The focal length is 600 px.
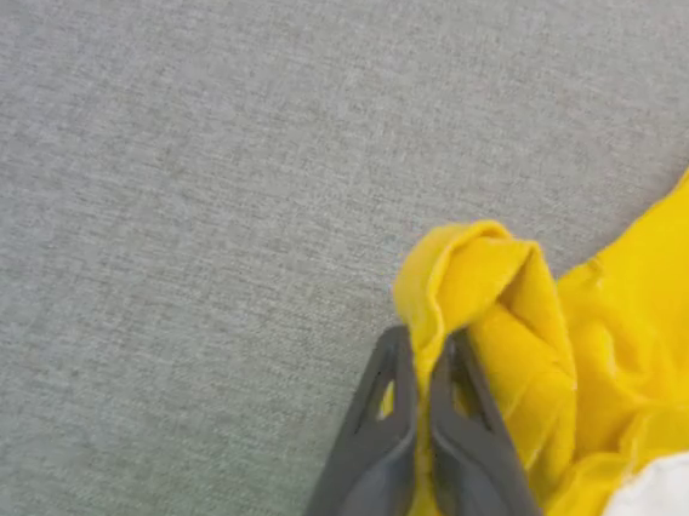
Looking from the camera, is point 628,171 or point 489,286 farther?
point 628,171

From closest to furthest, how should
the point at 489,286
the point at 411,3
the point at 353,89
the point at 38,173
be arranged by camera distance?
the point at 489,286 → the point at 38,173 → the point at 353,89 → the point at 411,3

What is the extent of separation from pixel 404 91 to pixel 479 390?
111mm

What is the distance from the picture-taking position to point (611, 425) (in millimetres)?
113

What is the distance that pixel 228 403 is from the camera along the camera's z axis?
0.418 feet

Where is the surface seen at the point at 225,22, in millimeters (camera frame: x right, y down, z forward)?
(-34, -69, 183)

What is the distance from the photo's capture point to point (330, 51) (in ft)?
0.59

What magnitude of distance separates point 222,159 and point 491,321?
0.284ft

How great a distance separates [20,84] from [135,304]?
0.07m

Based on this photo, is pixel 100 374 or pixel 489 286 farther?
pixel 100 374

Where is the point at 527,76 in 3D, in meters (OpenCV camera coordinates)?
(0.057, -0.056, 0.182)

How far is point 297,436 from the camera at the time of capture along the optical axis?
12.5 centimetres

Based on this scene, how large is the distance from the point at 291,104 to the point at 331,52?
2.4 centimetres

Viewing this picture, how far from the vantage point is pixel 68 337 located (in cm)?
13.3

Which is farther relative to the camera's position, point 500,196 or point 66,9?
point 66,9

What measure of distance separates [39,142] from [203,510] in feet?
0.33

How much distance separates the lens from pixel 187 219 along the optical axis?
14.8 centimetres

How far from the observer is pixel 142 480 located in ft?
0.39

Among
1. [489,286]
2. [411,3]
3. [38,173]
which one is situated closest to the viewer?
[489,286]

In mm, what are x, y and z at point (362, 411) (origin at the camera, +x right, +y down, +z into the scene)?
(3, 22, 83)

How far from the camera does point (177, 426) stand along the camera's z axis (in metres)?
0.12

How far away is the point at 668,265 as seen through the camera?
0.14 m

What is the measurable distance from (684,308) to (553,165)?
0.05 meters
